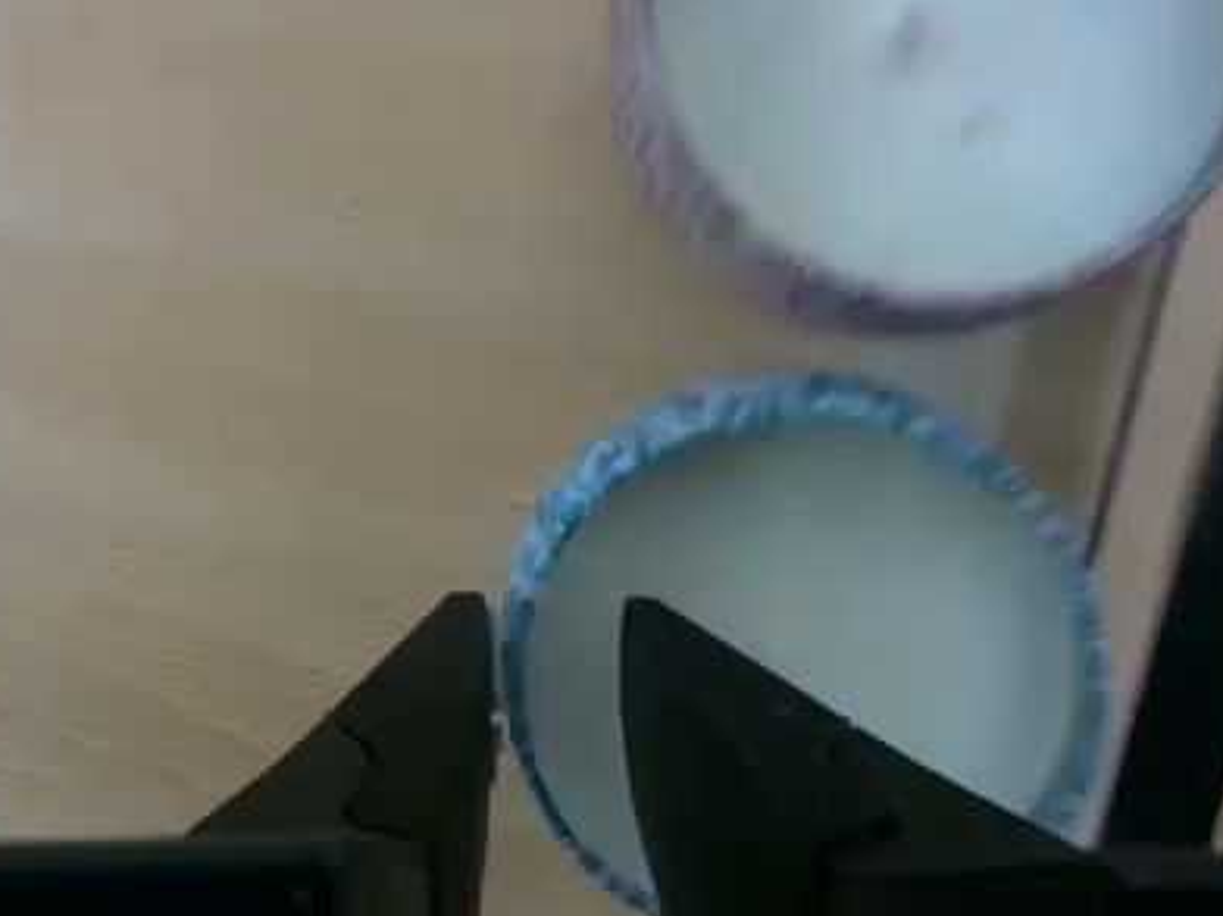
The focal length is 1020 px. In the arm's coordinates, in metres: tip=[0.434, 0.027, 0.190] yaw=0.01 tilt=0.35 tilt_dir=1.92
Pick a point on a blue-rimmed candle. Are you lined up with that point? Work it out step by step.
Blue-rimmed candle: pixel (805, 642)
Spot straight below the gripper: (562, 639)
Error right in the picture ≈ 0.026 m
Error up in the picture ≈ 0.000 m
Picture right, in the arm's axes = (cos(yaw), sin(yaw)) = (cos(0.01), sin(0.01)) = (1.000, 0.010)
Picture up, in the arm's axes = (-sin(yaw), cos(yaw)) = (-0.010, 1.000)
Move = error right · picture right + error up · picture up = 0.026 · (1.000, 0.010) + 0.000 · (-0.010, 1.000) = (0.026, 0.000) m
Goal = tip + move = (0.434, 0.027) + (0.026, 0.000) = (0.460, 0.027) m
Length of the move = √(0.026² + 0.000²) = 0.026 m
Lined up (within 0.02 m)? 0.026 ≥ 0.02, so no
